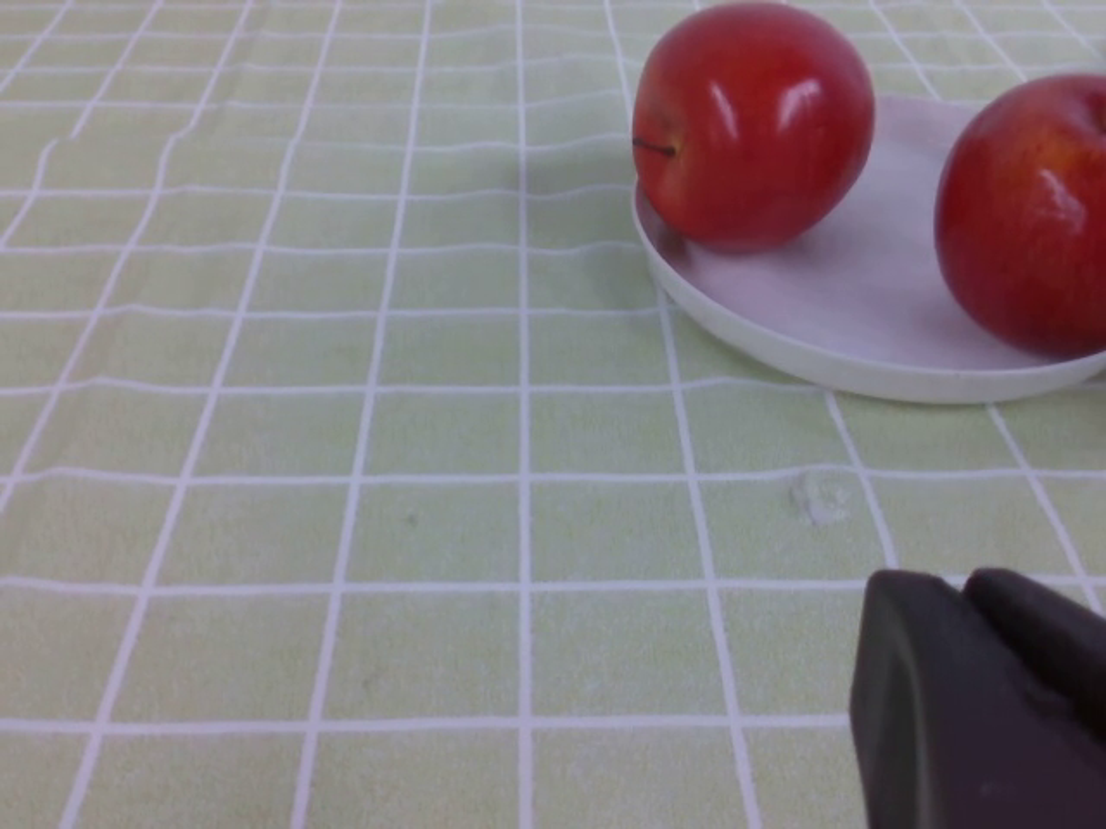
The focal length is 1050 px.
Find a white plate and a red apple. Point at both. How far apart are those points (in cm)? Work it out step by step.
White plate: at (847, 310), depth: about 35.4 cm
Red apple: at (754, 104), depth: about 32.6 cm
Gap in the image plane: about 7.1 cm
Depth gap = 35.4 - 32.6 = 2.8 cm
Distance = sqrt(gap in the image plane^2 + depth gap^2) = sqrt(7.1^2 + 2.8^2) = 7.6 cm
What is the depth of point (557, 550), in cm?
27.6
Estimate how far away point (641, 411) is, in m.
0.318
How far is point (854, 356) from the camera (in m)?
0.336
